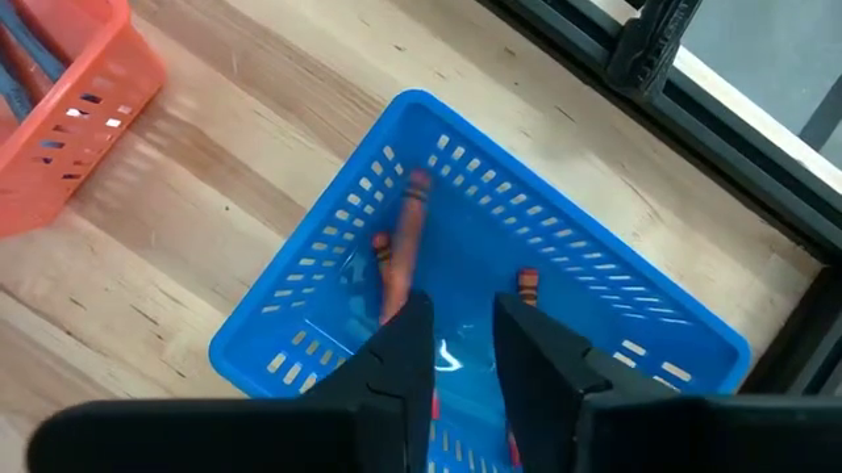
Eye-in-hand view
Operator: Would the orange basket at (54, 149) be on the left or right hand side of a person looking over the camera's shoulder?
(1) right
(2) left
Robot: (2) left
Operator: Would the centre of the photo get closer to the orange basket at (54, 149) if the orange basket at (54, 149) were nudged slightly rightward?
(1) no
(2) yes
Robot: (2) yes
